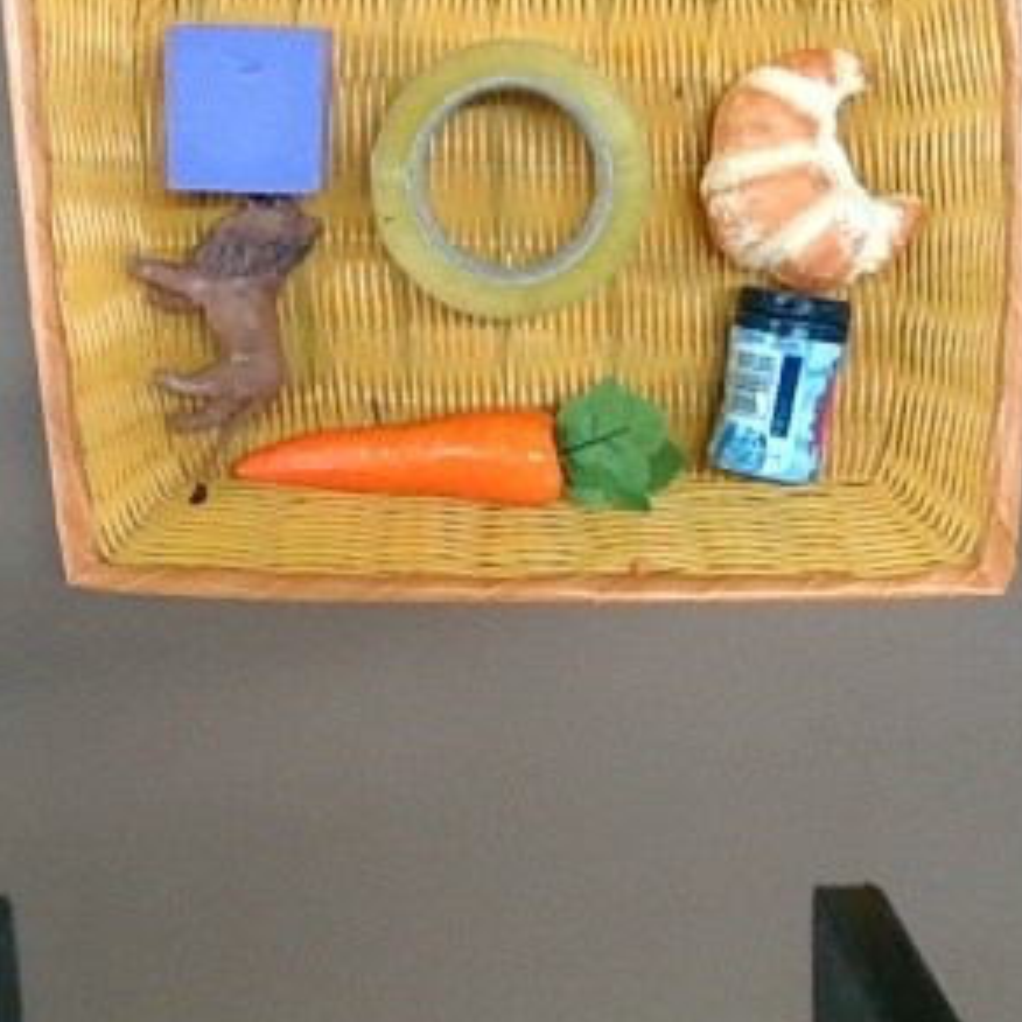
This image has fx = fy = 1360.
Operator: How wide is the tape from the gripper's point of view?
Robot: 11.4 cm
